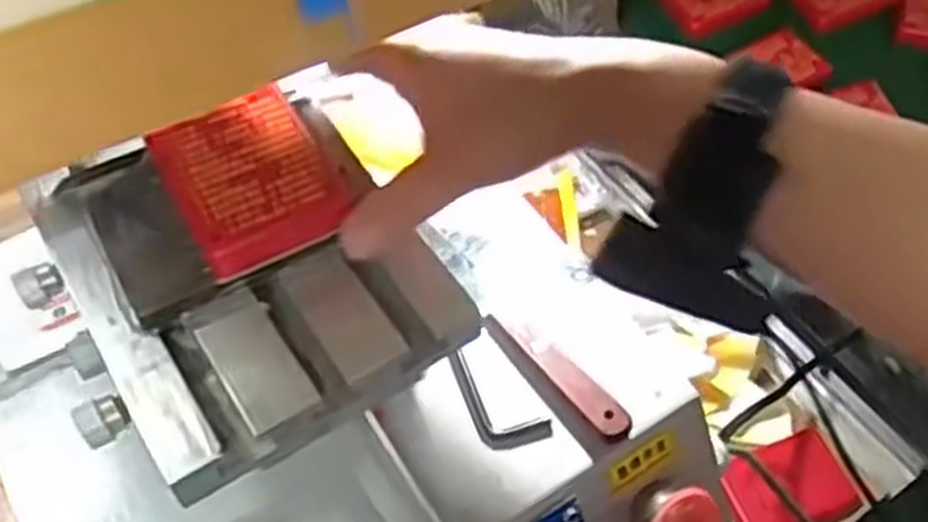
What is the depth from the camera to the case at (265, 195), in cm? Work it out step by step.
Edges: (178, 214), (341, 142)
Physical size parallel to the image plane ≈ 6.7 cm
Size in pixels = sqrt((341 - 178)^2 + (214 - 142)^2) = 178 px
Focal length ≈ 980 px
Distance = focal length * physical size / size in pixels = 980 * 6.7 / 178 = 36.9 cm
